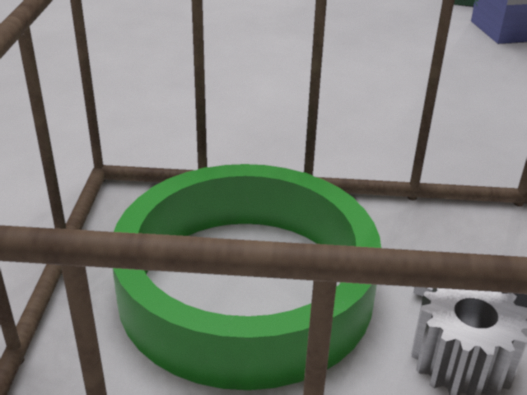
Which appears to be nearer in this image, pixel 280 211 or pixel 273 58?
pixel 280 211

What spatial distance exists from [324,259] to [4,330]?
13.3 cm

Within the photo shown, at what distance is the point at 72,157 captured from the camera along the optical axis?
12.70 inches

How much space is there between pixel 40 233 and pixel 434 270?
0.07 metres

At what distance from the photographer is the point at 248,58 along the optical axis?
417 mm

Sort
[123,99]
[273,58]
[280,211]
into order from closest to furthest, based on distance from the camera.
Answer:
[280,211], [123,99], [273,58]

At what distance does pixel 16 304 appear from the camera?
0.24m

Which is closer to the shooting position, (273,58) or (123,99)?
(123,99)

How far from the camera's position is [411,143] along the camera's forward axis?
34.0cm

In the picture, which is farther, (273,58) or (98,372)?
(273,58)

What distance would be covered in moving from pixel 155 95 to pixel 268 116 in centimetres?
6.4

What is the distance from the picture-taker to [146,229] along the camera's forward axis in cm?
25.0

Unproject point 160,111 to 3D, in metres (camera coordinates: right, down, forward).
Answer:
(-0.054, -0.045, 0.361)

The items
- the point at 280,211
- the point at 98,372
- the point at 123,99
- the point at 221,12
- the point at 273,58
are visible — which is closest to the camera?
the point at 98,372

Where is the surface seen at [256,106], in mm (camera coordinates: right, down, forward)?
(-4, -48, 367)

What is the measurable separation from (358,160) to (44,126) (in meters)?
0.15

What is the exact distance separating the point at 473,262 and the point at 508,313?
0.11 m

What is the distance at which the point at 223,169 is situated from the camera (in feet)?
0.90

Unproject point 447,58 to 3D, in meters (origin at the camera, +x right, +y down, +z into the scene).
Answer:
(0.113, -0.085, 0.423)

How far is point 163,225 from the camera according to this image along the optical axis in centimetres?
26.3

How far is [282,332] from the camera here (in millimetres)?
204

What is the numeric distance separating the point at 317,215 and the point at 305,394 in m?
0.13

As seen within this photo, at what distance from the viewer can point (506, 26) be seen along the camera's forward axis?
0.44 meters
